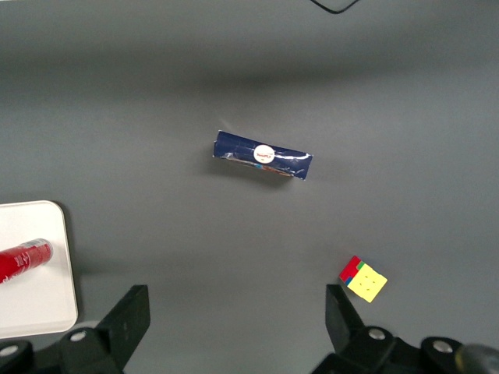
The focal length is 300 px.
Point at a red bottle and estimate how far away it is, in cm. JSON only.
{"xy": [23, 257], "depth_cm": 50.5}
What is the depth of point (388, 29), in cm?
58.5
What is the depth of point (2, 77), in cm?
56.8
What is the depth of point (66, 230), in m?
0.596
